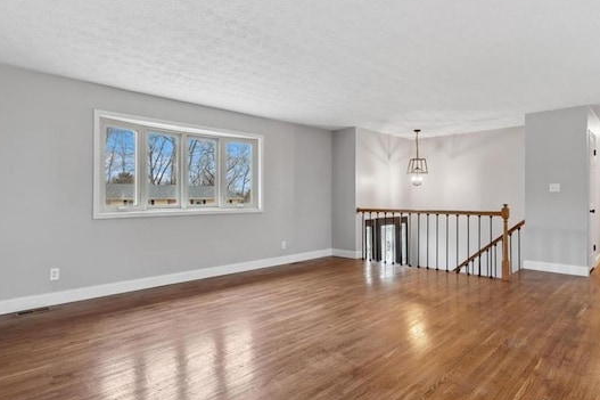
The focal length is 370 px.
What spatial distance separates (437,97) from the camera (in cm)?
493

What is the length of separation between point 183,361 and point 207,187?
127 inches

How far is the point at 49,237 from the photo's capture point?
156 inches

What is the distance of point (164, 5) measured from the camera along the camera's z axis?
8.20 ft

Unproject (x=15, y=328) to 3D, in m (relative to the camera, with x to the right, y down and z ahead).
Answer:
(-2.56, 1.16, 3.36)

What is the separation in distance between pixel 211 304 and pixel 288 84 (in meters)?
2.65

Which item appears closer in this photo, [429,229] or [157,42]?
[157,42]

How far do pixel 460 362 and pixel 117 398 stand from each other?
2275 millimetres

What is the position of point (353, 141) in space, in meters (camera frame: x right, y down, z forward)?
(1.03, -1.12, 7.09)

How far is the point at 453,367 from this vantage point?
2619mm

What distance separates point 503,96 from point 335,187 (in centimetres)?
339

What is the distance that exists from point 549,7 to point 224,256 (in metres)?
4.79

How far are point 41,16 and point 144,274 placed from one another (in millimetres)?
3099

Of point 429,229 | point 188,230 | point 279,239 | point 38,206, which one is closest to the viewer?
point 38,206

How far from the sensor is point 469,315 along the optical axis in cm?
375

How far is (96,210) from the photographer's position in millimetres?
4279

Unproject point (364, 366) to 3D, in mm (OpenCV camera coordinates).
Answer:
(455, 1164, 2636)

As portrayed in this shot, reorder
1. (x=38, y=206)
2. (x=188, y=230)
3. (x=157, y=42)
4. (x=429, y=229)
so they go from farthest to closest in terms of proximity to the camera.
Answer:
(x=429, y=229) > (x=188, y=230) > (x=38, y=206) > (x=157, y=42)

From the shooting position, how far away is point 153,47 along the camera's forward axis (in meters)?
3.20

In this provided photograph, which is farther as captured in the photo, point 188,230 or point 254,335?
point 188,230

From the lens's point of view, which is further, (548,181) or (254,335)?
(548,181)

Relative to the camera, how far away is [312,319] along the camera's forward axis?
3.64 meters

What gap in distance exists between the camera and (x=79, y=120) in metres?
4.16
